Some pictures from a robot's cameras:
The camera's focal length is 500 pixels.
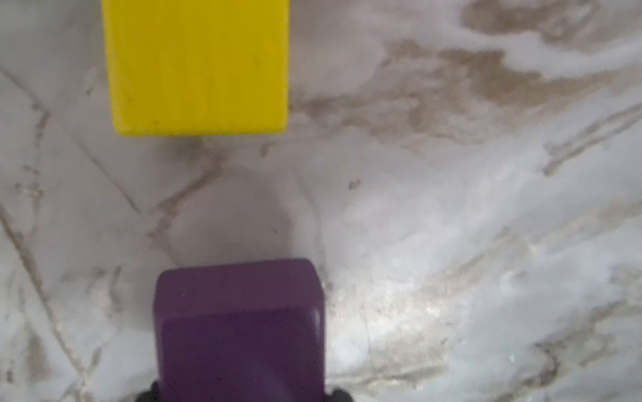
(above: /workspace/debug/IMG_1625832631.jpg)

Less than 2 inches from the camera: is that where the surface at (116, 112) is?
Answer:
no
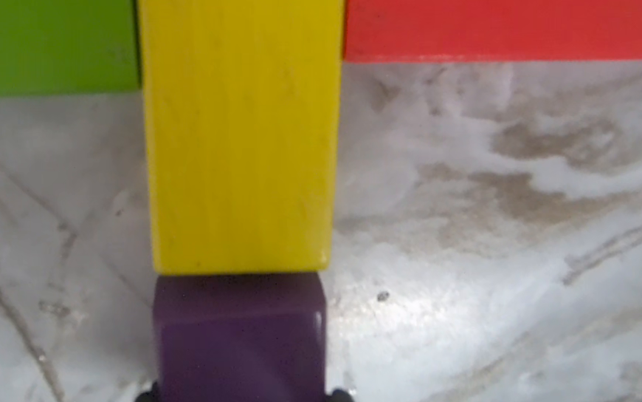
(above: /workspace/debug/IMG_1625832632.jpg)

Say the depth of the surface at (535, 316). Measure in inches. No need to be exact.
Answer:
5 inches
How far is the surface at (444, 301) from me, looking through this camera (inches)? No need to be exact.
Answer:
4 inches
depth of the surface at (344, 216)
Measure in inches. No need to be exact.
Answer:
4 inches
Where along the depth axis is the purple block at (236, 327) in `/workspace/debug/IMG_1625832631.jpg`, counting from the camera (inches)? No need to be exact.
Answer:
3 inches
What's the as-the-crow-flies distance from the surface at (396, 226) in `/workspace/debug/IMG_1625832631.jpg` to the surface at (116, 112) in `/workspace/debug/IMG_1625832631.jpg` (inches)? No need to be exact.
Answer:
2 inches
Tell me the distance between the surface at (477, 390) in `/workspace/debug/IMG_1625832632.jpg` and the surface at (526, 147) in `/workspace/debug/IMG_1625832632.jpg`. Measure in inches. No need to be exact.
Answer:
2 inches
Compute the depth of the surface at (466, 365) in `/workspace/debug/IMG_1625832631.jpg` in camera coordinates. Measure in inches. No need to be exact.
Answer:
5 inches
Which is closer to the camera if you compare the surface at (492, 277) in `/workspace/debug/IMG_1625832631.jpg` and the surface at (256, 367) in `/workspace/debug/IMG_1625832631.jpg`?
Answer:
the surface at (256, 367) in `/workspace/debug/IMG_1625832631.jpg`
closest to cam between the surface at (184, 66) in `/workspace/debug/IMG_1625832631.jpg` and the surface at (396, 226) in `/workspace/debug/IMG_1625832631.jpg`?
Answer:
the surface at (184, 66) in `/workspace/debug/IMG_1625832631.jpg`
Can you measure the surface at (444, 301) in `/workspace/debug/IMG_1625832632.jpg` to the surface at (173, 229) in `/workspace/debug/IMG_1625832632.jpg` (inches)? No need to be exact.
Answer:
2 inches
